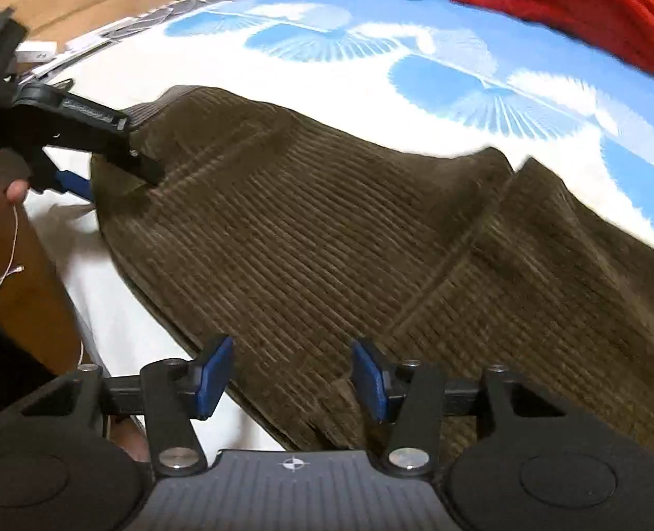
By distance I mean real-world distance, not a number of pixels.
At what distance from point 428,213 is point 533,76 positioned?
422 mm

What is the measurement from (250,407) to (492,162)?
25.6cm

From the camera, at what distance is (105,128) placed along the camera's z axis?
0.736ft

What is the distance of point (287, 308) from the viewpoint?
249 millimetres

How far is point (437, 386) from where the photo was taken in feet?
0.28

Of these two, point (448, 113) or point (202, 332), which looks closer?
point (202, 332)

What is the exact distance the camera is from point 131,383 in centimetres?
8.4

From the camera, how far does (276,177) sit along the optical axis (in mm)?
318

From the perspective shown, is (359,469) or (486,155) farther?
(486,155)

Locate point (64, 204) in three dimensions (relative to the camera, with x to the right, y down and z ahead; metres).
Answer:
(-0.290, -0.067, 0.357)

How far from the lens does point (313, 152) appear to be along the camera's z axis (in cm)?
33.1

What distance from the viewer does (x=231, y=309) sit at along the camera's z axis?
0.825 ft

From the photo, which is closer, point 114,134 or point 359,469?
point 359,469

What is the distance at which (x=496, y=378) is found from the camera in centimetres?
8.7

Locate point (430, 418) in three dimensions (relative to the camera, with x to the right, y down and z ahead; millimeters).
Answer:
(21, 31, 73)

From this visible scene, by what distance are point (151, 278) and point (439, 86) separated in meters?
0.42

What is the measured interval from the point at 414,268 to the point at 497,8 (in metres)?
0.84

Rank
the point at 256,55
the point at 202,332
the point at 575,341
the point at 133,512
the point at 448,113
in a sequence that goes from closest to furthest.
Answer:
the point at 133,512, the point at 575,341, the point at 202,332, the point at 448,113, the point at 256,55

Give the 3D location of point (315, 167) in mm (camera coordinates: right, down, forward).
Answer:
(-10, -83, 322)

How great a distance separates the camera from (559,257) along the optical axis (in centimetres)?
22.4

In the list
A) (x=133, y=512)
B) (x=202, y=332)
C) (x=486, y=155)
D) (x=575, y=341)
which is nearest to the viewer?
(x=133, y=512)

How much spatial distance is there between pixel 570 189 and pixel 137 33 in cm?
93.8

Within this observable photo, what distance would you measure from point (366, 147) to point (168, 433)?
11.97 inches
